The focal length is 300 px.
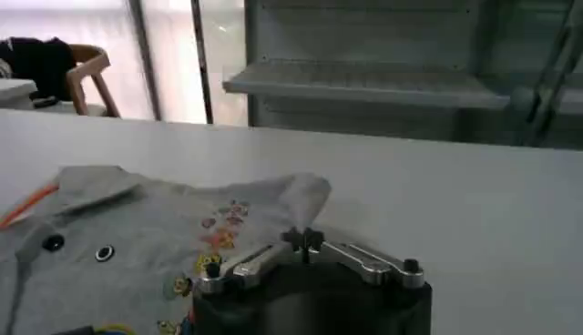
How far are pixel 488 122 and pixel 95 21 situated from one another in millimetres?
2059

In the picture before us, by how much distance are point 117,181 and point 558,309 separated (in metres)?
0.381

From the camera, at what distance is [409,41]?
119.5 centimetres

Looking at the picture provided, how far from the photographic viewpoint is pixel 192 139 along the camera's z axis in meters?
0.454

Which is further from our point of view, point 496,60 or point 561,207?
point 496,60

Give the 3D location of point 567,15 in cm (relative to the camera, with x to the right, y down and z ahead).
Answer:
(64.1, -37.2, 70.5)

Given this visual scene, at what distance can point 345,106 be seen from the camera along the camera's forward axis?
1332mm

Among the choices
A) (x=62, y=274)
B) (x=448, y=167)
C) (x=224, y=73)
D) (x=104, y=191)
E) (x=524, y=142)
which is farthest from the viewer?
(x=224, y=73)

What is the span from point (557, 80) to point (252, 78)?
0.880 metres

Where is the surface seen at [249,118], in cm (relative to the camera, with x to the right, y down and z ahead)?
(-21.9, -26.0, 143.9)

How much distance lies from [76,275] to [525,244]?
36.6 centimetres

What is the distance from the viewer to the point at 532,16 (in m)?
1.052

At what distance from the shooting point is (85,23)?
1682 mm

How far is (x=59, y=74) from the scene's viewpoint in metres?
1.532

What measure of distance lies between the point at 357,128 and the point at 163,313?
1.269 metres

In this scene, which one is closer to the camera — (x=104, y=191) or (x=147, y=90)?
(x=104, y=191)

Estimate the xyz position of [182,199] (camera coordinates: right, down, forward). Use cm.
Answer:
(-10.7, 2.5, 28.7)

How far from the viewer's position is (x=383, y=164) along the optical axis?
393 mm

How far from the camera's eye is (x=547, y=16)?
41.22 inches

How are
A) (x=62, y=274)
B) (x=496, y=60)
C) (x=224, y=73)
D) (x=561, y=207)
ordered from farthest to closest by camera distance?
(x=224, y=73) → (x=496, y=60) → (x=561, y=207) → (x=62, y=274)

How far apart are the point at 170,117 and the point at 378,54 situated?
4.133ft

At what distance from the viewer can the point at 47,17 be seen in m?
1.710
